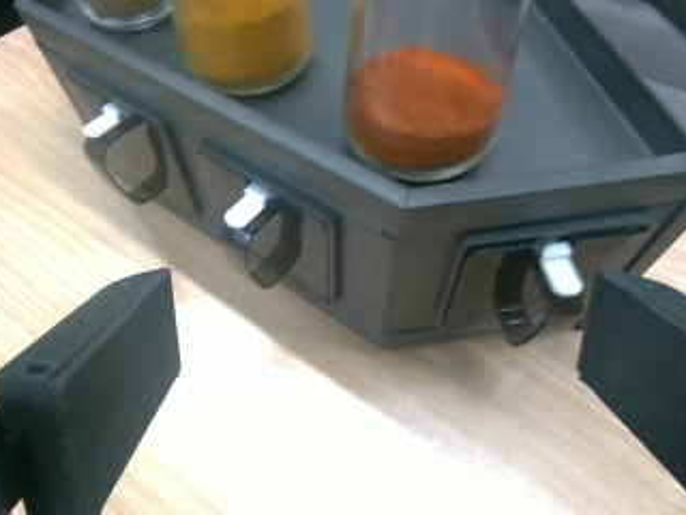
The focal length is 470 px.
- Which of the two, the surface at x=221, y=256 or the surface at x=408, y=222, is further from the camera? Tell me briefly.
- That would be the surface at x=221, y=256.
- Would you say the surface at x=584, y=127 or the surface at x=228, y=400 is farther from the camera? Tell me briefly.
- The surface at x=228, y=400, it's more distant.
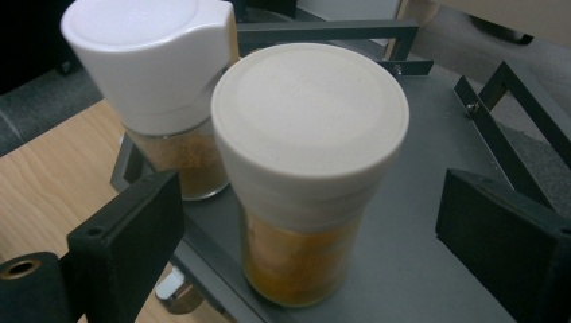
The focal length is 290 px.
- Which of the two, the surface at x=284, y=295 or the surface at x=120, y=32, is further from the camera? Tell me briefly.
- That would be the surface at x=284, y=295.
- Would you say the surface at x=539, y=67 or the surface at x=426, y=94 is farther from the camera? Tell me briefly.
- The surface at x=539, y=67, it's more distant.
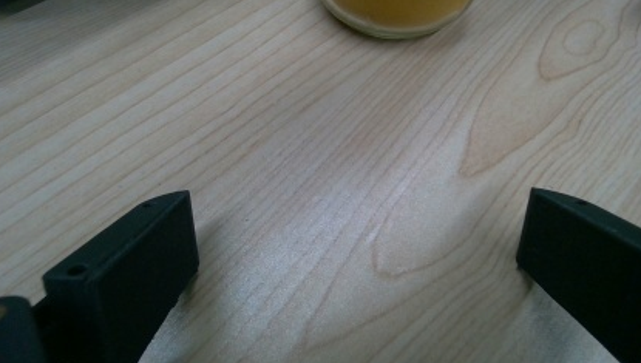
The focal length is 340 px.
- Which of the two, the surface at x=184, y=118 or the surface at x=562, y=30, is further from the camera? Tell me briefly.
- That would be the surface at x=562, y=30.
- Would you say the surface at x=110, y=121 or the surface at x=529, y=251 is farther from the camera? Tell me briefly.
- The surface at x=110, y=121, it's more distant.
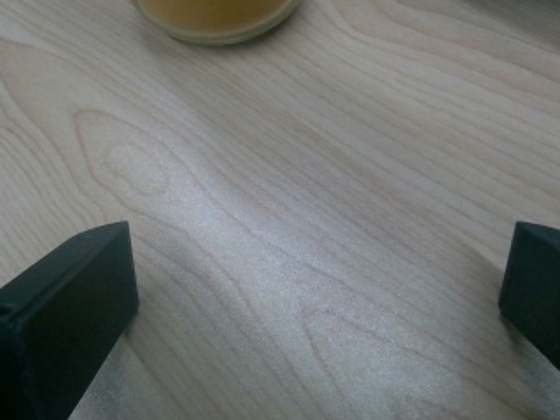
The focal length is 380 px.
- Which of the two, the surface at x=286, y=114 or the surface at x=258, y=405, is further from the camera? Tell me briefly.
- That would be the surface at x=286, y=114.
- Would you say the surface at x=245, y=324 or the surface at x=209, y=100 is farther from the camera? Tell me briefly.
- The surface at x=209, y=100, it's more distant.
